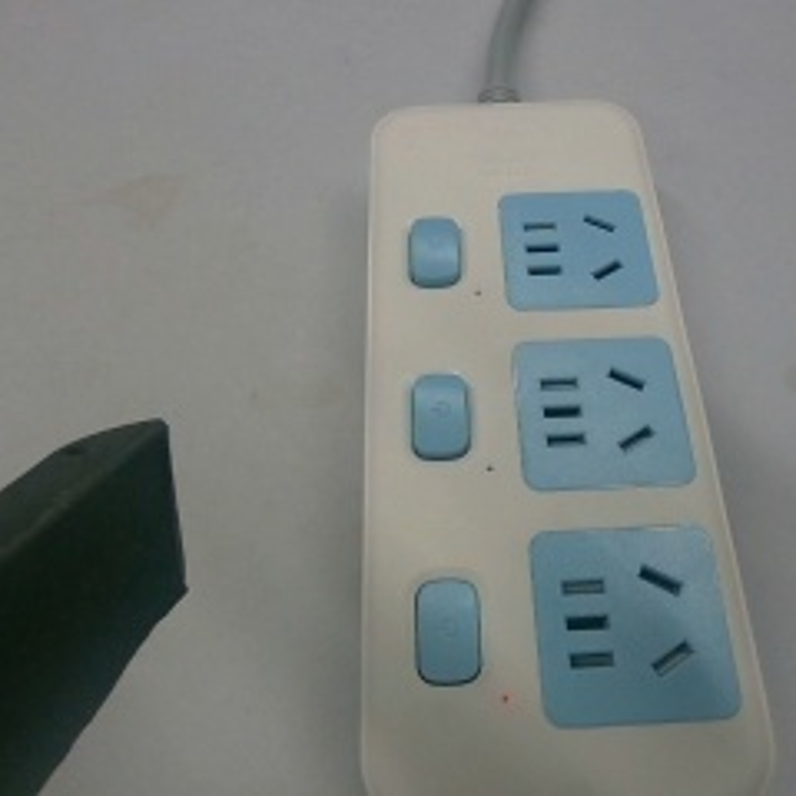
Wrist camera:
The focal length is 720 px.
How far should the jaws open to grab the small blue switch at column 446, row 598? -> ~11 millimeters
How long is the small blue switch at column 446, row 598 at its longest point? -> ~17 millimeters
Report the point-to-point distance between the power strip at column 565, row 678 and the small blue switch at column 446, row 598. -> ~25 millimeters
